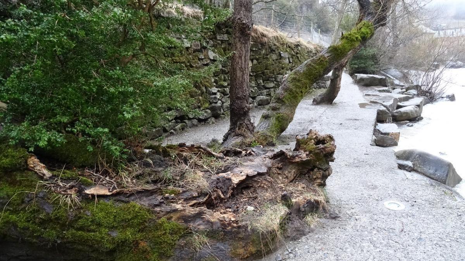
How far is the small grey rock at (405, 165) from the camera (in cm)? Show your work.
Edges: (397, 164), (413, 167)
Actual size ≈ 25.5 cm
Size in pixels = sqrt((413 - 397)^2 + (167 - 164)^2) = 16 px
Focal length ≈ 290 px
Depth = focal length * actual size / size in pixels = 290 * 25.5 / 16 = 462.2 cm
